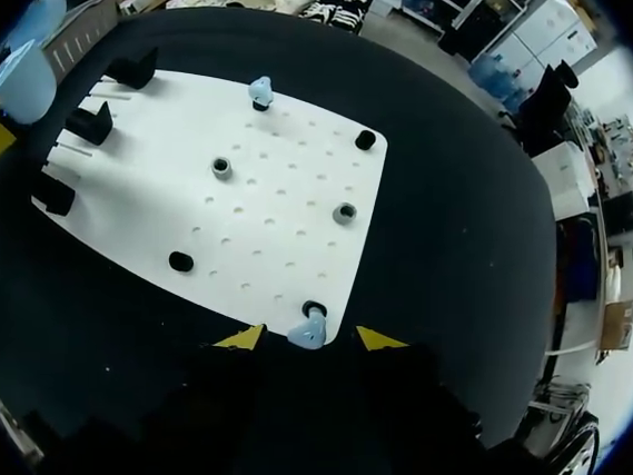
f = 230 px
Operator: Which of these two is further from the camera: the point at 374,285, the point at 475,206?
Robot: The point at 475,206, I'd say.
Operator: From where this photo was taken, how far away is the point at 322,279?
Robot: 13.8 centimetres or so.
Operator: camera to the point at 189,215 distance pls
Robot: Looks like 12.6 centimetres.
